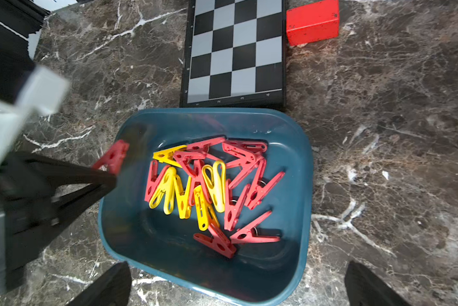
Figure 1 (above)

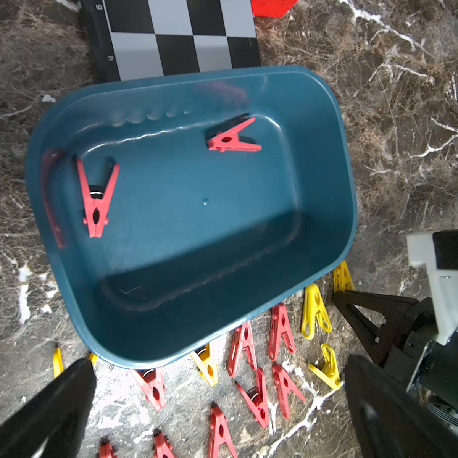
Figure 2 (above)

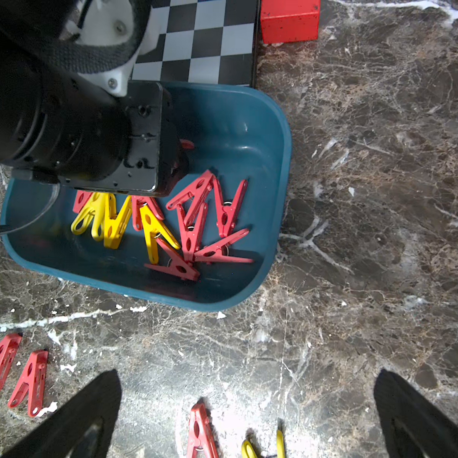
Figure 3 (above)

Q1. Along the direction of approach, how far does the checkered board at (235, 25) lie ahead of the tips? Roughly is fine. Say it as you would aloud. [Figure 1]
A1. twenty-six centimetres

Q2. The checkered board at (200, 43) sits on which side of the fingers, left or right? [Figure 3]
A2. left

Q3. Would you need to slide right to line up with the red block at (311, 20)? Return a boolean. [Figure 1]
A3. true

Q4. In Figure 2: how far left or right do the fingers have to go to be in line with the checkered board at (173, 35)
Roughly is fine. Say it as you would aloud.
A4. left by three centimetres

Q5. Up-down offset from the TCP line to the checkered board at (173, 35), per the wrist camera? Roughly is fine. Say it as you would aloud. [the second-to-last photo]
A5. up by twelve centimetres

